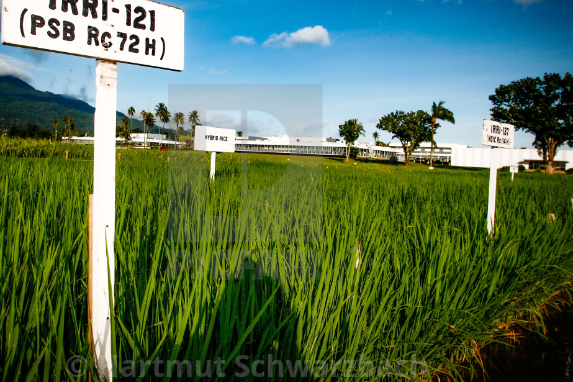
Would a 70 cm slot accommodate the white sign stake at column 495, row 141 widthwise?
Yes.

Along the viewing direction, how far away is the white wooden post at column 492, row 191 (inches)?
Around 153.7 in.

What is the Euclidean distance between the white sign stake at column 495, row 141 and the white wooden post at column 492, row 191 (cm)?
Around 64.2 cm.

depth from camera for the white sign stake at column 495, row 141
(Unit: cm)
Around 415.4 cm.

